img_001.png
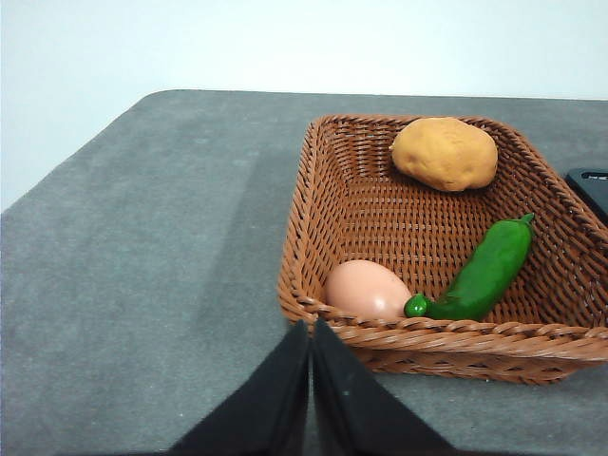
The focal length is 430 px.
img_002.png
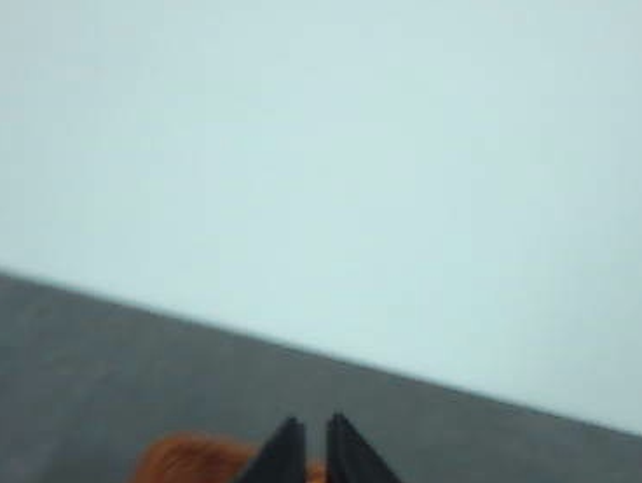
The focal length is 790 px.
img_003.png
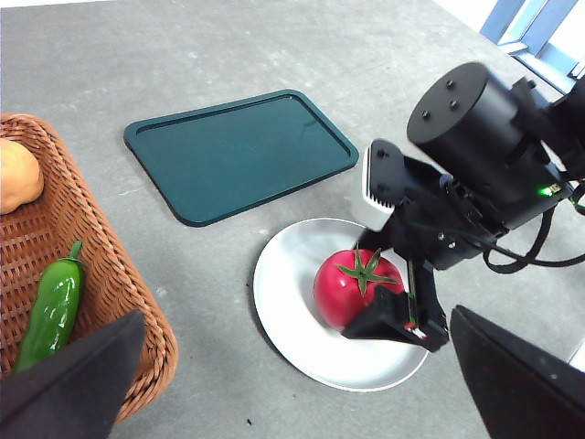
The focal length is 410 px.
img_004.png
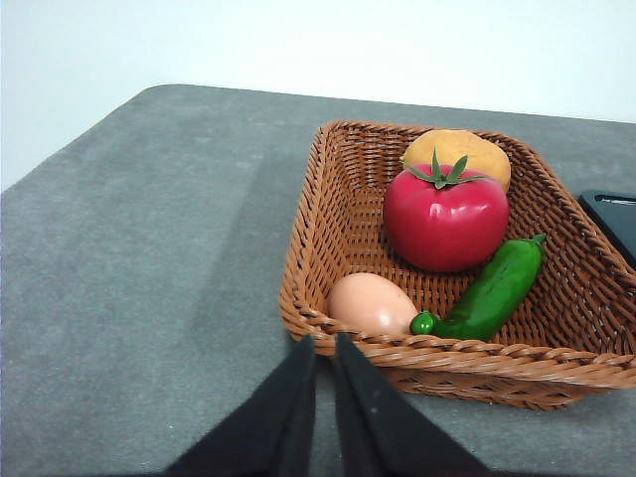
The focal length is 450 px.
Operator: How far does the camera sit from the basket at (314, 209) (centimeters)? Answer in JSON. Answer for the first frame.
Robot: {"estimate_cm": 30.3}
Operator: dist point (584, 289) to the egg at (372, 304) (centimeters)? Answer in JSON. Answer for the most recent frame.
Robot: {"estimate_cm": 13.4}
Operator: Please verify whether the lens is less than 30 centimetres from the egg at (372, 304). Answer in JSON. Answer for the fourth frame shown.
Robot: {"estimate": true}
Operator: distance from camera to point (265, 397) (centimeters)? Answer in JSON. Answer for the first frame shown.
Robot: {"estimate_cm": 8.1}
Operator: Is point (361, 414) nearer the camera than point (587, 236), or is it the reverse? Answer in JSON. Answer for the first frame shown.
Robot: {"estimate": "point (361, 414)"}
